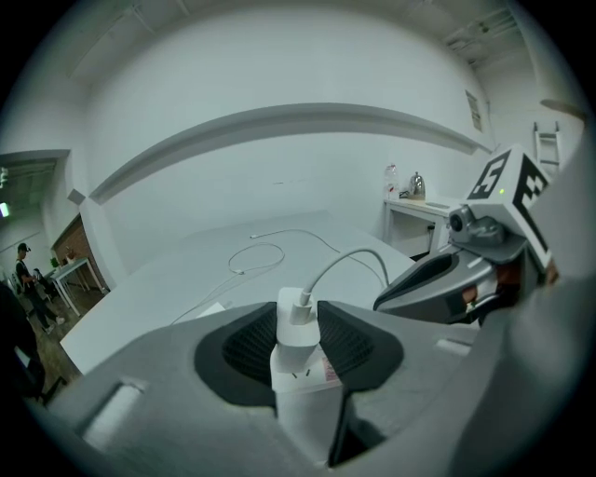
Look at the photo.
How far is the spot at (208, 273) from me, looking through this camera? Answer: 367 millimeters
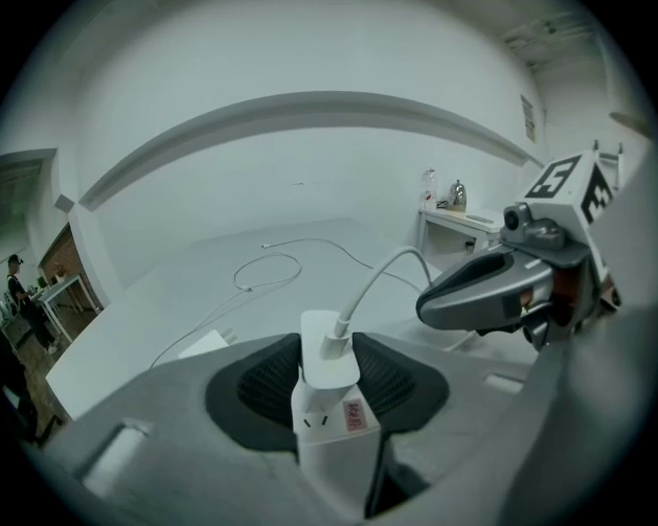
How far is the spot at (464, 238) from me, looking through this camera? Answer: 1176 millimeters
